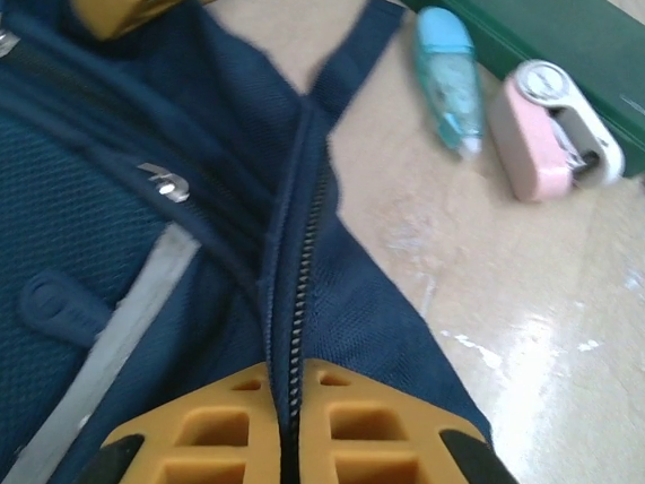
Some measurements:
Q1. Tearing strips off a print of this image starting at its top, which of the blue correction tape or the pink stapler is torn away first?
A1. The blue correction tape.

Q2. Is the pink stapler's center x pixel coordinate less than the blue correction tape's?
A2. No.

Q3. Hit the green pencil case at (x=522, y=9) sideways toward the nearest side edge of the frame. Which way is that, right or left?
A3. Right.

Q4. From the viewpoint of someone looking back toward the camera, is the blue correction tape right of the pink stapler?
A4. Yes.

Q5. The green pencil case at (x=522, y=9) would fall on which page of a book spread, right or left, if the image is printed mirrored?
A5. Left.

